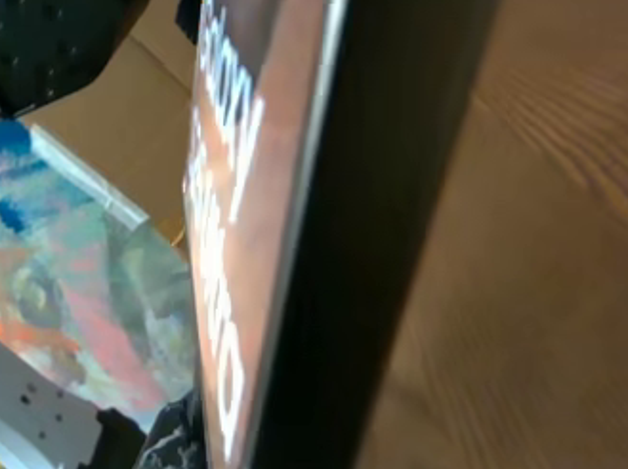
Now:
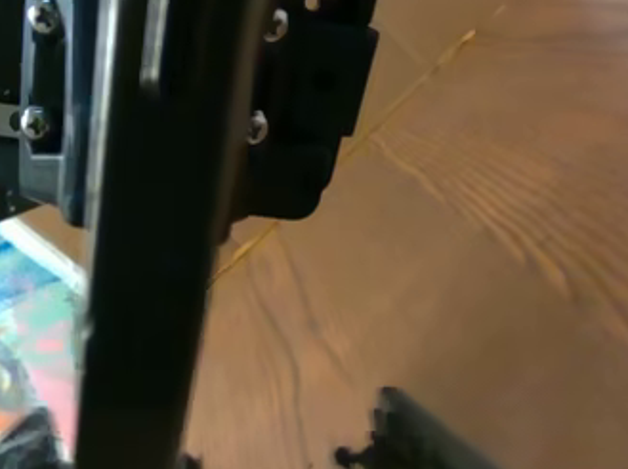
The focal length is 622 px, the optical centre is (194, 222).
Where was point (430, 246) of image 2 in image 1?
[481, 171]
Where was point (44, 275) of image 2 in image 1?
[78, 195]
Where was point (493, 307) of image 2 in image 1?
[548, 235]
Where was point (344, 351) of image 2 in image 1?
hidden
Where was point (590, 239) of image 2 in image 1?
out of view
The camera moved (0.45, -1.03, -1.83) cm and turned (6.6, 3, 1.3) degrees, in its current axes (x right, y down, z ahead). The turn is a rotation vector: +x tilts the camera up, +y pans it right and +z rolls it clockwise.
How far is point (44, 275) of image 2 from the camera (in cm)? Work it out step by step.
Match in image 1: (78, 195)
Lens distortion: small
Without the rotation = (78, 195) rotated by (-6.6, -3, -1.3) degrees = (44, 270)
Shift in y = 270 - 275 = -5 px, too small to triangulate
Depth by eye ≈ 101.2 cm
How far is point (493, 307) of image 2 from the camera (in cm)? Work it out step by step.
Match in image 1: (548, 235)
Lens distortion: small
Without the rotation = (548, 235) rotated by (-6.6, -3, -1.3) degrees = (510, 298)
Shift in x = 510 - 493 = 17 px
Pixels from centre = 510 - 194 = 316 px
Depth = (focal length × move right - pixels from centre × move ahead) / shift = (622 × 0.45 - 316 × (-1.83)) / 17 = (279.9 - (-578.28)) / 17 = 858.18 / 17 = 50.5 cm
